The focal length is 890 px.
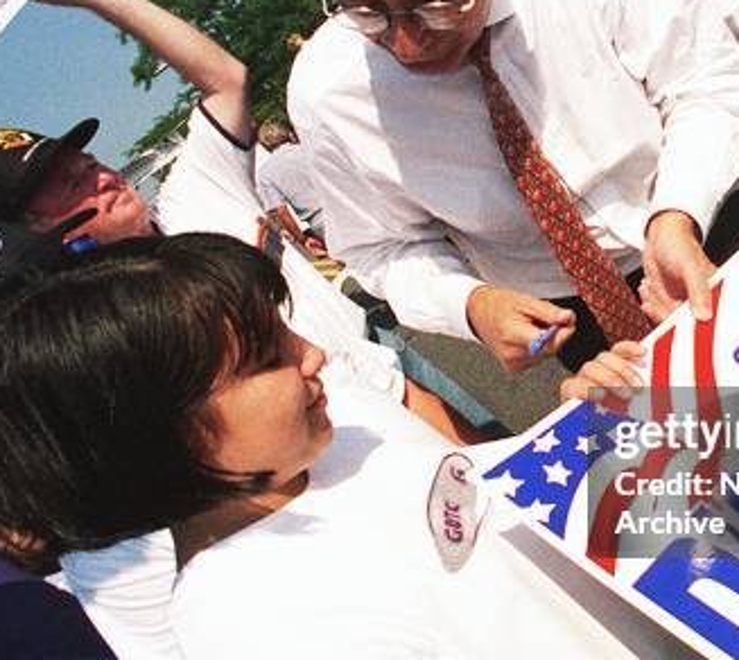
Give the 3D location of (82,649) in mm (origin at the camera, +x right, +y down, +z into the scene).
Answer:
(-497, 557, 1666)

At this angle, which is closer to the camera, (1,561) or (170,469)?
(170,469)

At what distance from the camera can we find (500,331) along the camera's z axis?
5.24 feet

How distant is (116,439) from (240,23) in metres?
26.9

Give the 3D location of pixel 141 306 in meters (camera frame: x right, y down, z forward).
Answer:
(-0.26, -0.03, 1.06)

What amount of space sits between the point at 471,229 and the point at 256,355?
83cm

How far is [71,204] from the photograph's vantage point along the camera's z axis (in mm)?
2516

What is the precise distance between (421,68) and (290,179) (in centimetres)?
429

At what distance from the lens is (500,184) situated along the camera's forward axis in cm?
175

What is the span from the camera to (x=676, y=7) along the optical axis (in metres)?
1.68

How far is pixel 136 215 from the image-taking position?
100.0 inches

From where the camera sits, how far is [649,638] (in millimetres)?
1163

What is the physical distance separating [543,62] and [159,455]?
41.1 inches

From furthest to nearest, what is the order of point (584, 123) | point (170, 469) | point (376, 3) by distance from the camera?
point (584, 123) > point (376, 3) > point (170, 469)

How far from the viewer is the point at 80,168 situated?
102 inches

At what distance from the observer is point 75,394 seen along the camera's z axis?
1037 millimetres

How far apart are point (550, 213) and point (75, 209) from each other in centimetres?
143

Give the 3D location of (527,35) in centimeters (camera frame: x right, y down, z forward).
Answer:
(30, -56, 163)

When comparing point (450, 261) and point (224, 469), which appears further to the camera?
point (450, 261)

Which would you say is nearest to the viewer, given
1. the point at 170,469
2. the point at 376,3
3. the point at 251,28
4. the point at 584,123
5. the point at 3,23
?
the point at 170,469

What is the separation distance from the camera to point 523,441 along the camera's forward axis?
1.22 m

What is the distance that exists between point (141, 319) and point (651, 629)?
76cm
